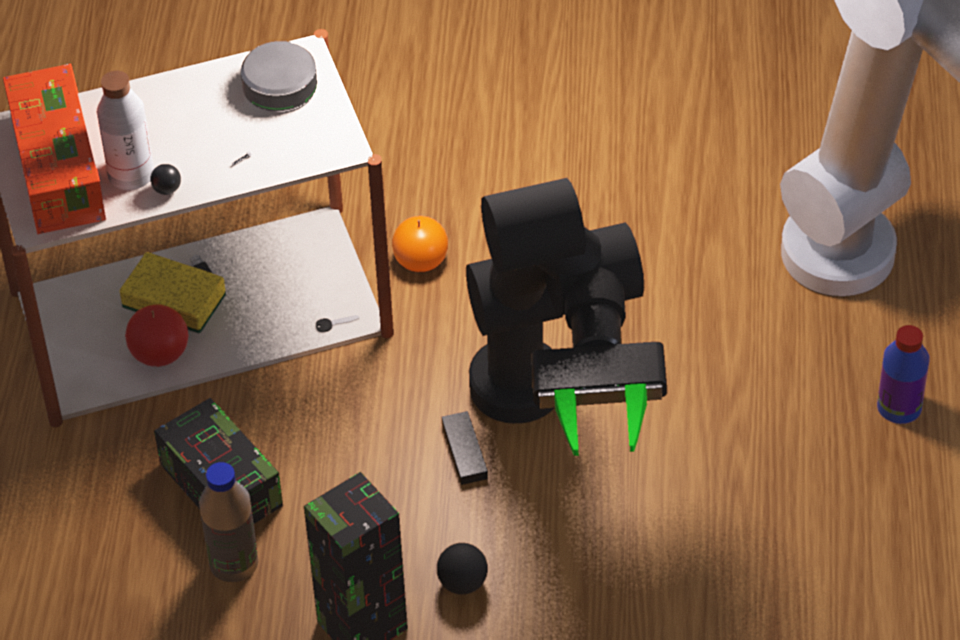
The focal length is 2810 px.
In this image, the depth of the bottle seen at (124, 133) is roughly 3.01 meters.
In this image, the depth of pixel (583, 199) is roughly 3.46 meters.
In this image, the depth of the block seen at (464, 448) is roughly 3.19 meters.
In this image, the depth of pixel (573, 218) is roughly 2.91 meters.
